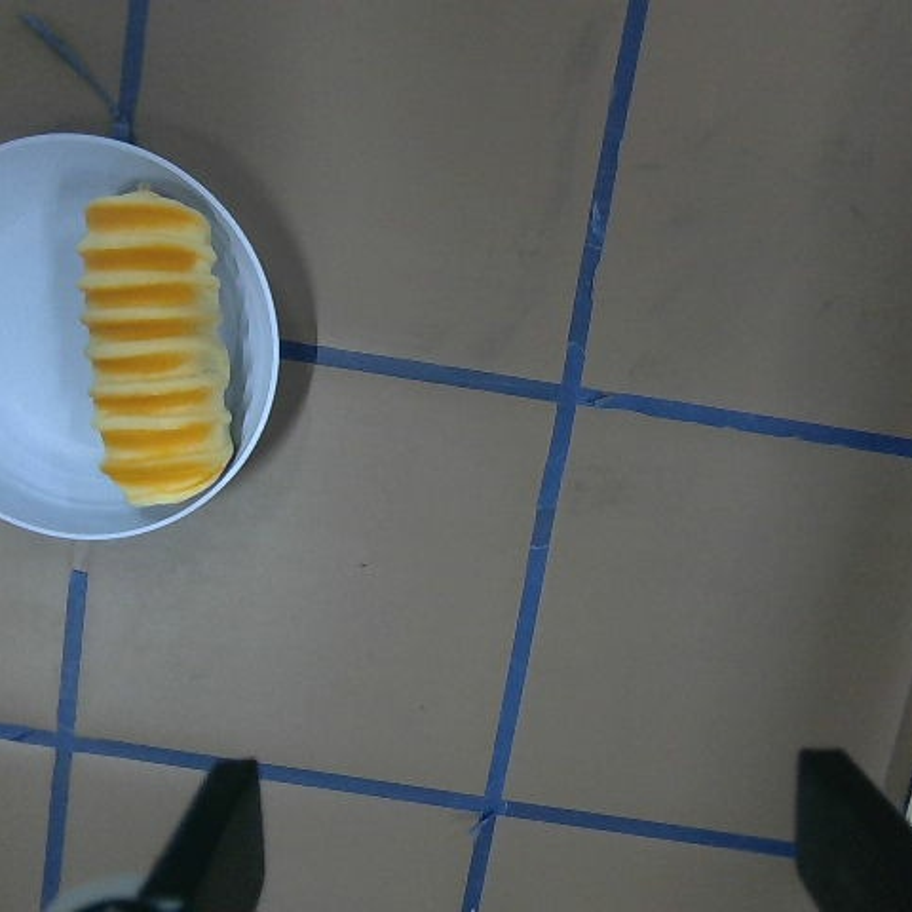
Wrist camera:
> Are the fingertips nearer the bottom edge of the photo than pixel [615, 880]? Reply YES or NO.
NO.
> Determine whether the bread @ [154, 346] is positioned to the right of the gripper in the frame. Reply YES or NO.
NO.
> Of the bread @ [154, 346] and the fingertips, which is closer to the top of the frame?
The bread @ [154, 346].
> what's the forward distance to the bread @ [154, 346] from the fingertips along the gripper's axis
26.9 centimeters.
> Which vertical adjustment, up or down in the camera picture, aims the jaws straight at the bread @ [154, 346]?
Up.
